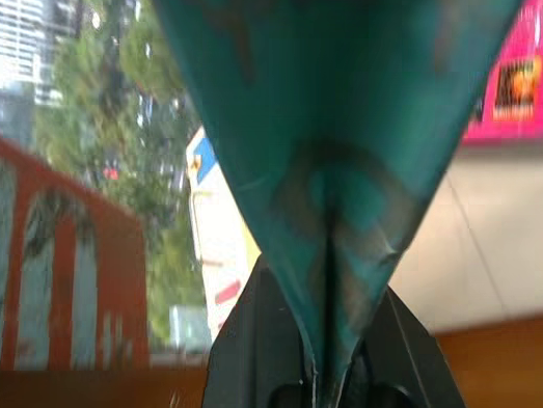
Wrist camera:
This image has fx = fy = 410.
### What's the z-distance of point (337, 327) from the camera? No need to be exact.
0.06 m

### Tell me the distance from the viewpoint to point (335, 344). No need to be exact.
0.06 m

### How much distance lies between point (383, 405) and point (337, 296), point to point? No need to be exact.
0.02 m

